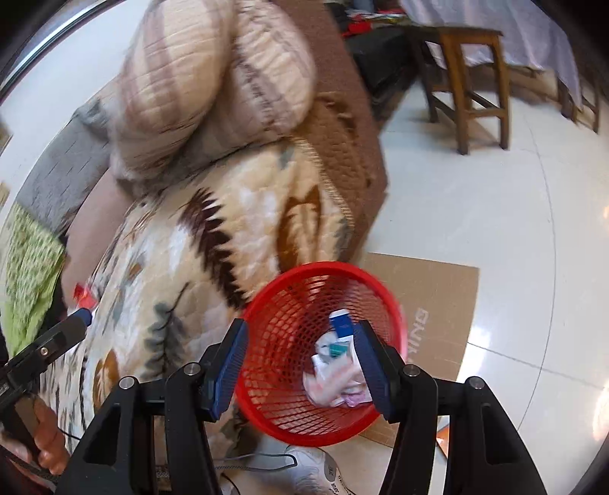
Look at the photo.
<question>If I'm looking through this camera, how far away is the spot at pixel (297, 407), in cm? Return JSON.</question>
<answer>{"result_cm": 27.7}</answer>
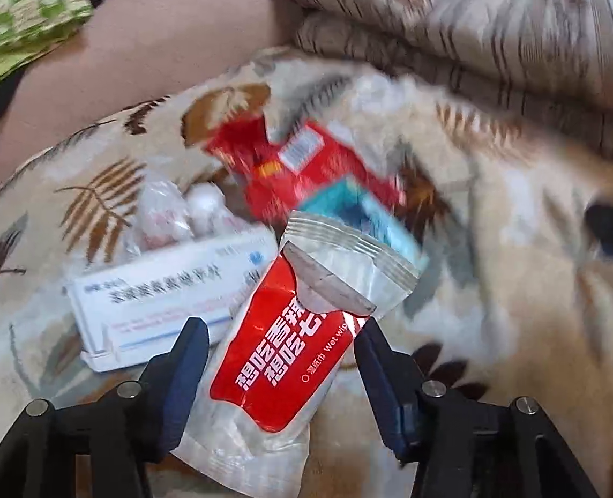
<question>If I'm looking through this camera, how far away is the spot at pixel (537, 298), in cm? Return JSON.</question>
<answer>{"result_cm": 17.5}</answer>
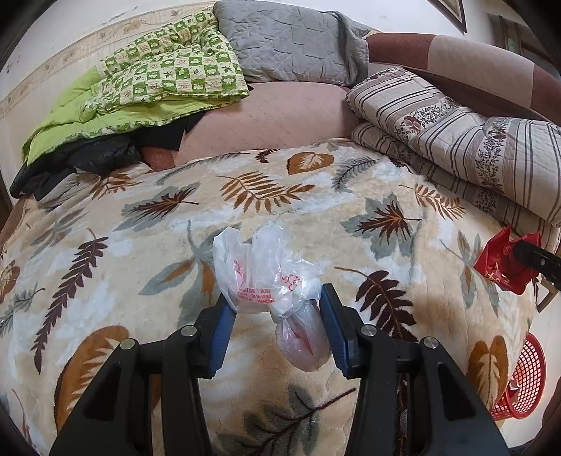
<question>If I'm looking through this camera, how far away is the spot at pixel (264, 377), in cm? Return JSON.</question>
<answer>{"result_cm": 13.9}</answer>
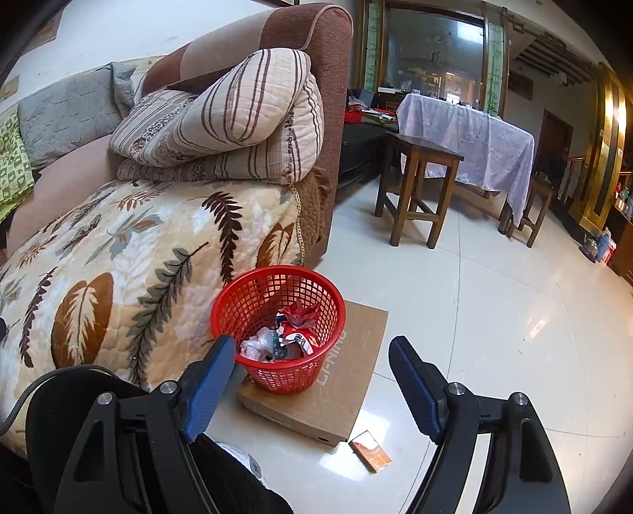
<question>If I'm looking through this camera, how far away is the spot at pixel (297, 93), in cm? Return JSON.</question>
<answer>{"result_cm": 39.4}</answer>
